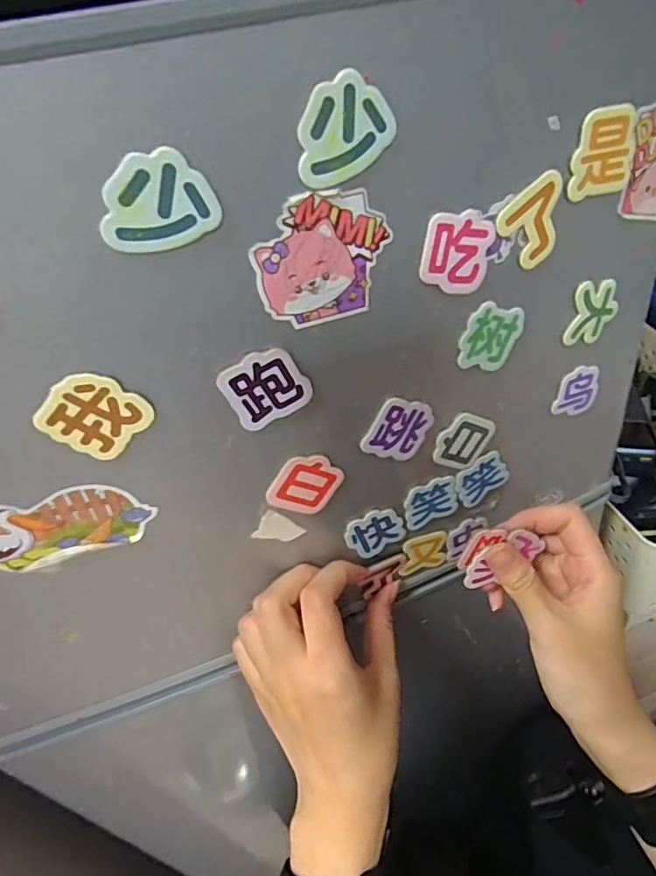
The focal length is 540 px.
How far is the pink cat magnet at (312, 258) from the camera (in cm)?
20.7
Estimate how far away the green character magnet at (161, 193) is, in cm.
17.2
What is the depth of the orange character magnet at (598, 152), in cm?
23.1
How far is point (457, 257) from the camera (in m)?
0.225
